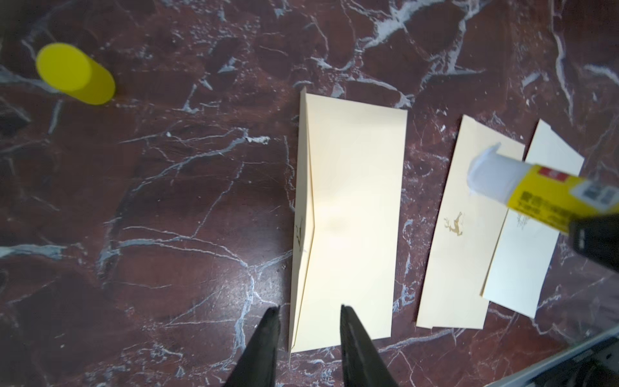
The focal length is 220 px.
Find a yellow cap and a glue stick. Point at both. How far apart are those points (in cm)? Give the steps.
Yellow cap: pixel (75, 74), depth ≈ 12.5 cm
Glue stick: pixel (535, 188), depth ≈ 10.6 cm
Offset in the image plane ≈ 25.4 cm
Depth offset = 12.5 - 10.6 = 1.9 cm
Straight-line distance = sqrt(offset in the image plane^2 + depth offset^2) = sqrt(25.4^2 + 1.9^2) = 25.5 cm
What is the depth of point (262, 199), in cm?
18.4
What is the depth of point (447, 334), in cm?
25.5
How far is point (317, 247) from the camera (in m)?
0.200
